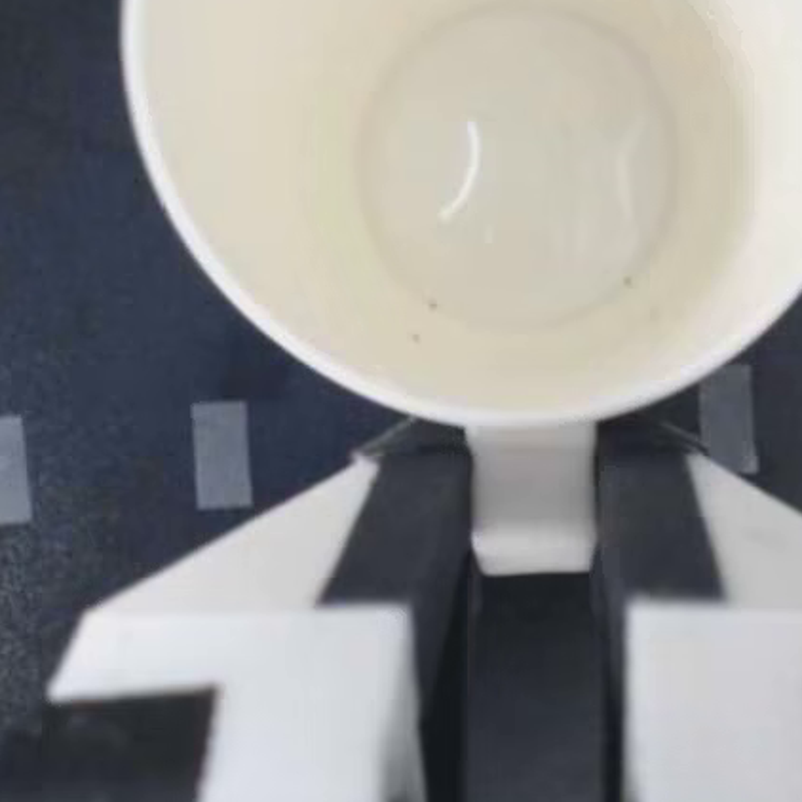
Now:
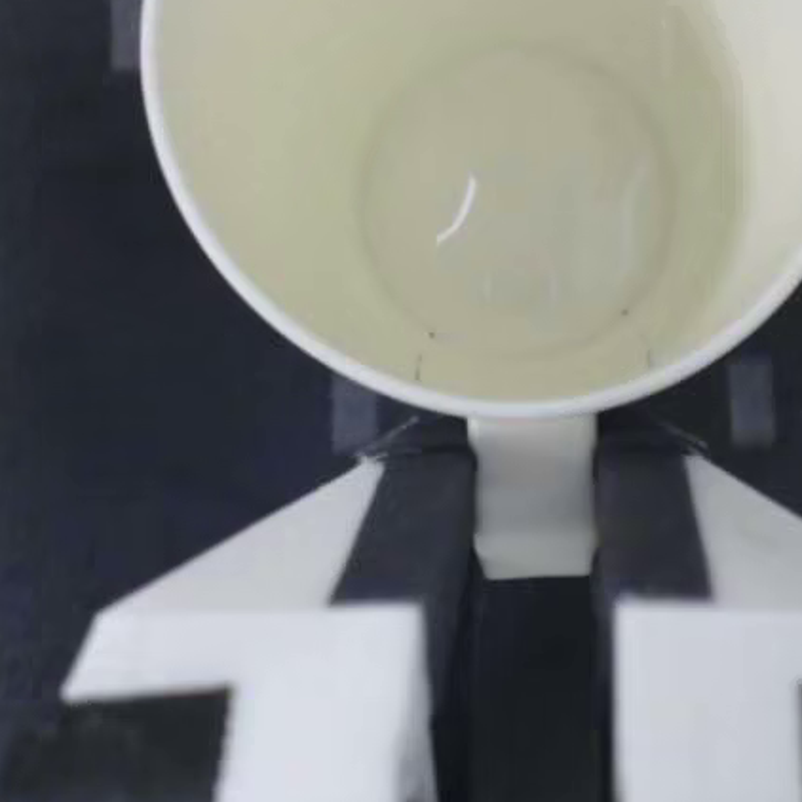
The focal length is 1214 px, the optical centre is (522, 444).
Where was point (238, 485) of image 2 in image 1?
[33, 104]
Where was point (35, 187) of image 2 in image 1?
out of view
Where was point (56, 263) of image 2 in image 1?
out of view
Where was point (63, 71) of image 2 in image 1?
out of view
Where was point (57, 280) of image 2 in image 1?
out of view
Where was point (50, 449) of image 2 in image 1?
out of view
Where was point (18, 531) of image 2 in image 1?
out of view
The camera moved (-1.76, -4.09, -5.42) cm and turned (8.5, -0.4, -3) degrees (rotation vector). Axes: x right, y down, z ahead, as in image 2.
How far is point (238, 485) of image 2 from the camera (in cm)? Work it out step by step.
Match in image 1: (33, 104)
Lens distortion: small
Without the rotation = (33, 104) rotated by (-8.5, 0.4, 3) degrees = (71, 269)
Parallax in y = 269 − 485 = -216 px
Pixels from centre = 269 − 444 = -175 px
Depth = (focal length × move down − pixels from centre × move ahead) ÷ parallax = (1214 × (-4.09) − (-175) × (-5.42)) ÷ (-216) = (-4965.26 − 948.5) ÷ (-216) = -5913.76 ÷ (-216) = 27.4 cm
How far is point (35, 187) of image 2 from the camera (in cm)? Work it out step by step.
Match in image 1: out of view, so can't triangulate
Estimated depth ≈ 27.7 cm
